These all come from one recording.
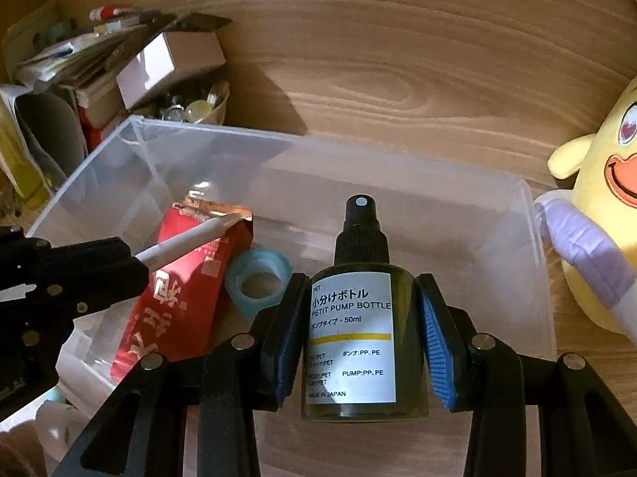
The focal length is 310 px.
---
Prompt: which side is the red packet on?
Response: Left

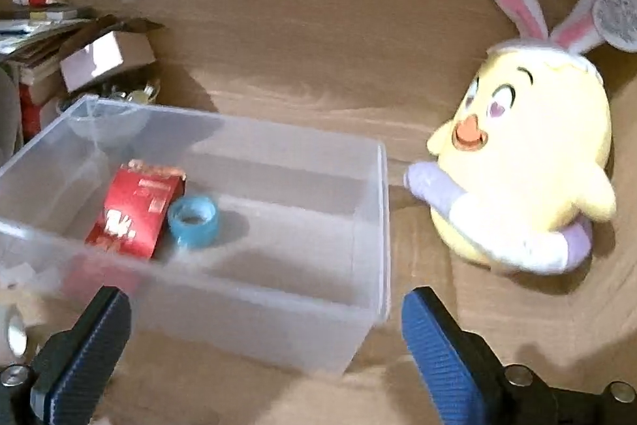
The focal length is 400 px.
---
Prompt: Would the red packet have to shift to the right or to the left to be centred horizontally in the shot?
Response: Right

